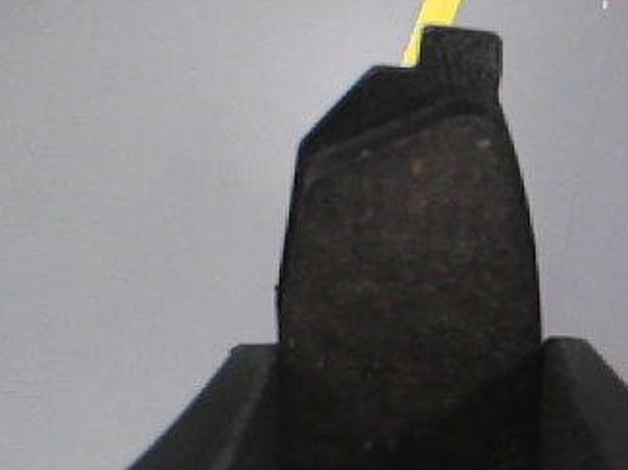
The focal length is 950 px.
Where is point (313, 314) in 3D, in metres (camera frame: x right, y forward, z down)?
(0.000, 0.117, 0.010)

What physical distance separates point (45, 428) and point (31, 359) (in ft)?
0.318

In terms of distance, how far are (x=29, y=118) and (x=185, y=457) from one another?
1.428 m

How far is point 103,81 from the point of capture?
57.26 inches

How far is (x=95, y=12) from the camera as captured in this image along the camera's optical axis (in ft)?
5.033

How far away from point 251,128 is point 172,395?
1.286 ft

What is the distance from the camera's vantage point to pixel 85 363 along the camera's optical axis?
1225 millimetres

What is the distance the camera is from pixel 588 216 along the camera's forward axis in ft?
3.845

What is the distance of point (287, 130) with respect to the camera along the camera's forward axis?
1.295 meters

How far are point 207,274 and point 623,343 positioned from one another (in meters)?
0.525

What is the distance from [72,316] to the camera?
4.142 feet

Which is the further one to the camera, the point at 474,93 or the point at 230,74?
the point at 230,74

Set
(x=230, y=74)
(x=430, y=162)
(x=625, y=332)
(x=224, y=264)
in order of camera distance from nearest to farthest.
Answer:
1. (x=430, y=162)
2. (x=625, y=332)
3. (x=224, y=264)
4. (x=230, y=74)

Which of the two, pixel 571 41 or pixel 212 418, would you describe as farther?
pixel 571 41

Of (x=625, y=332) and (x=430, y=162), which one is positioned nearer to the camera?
(x=430, y=162)

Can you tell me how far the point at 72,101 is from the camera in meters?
1.448

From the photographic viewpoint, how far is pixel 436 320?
0.117 m

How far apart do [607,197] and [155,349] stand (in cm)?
59.6

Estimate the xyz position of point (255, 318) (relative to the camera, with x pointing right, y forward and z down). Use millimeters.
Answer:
(-72, 1204, 104)

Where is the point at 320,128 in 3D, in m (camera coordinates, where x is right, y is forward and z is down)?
(0.001, 0.124, -0.014)

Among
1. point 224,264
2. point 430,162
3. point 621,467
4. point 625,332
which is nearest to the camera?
point 621,467

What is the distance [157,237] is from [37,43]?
1.454 ft

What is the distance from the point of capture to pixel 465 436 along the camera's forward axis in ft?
0.307
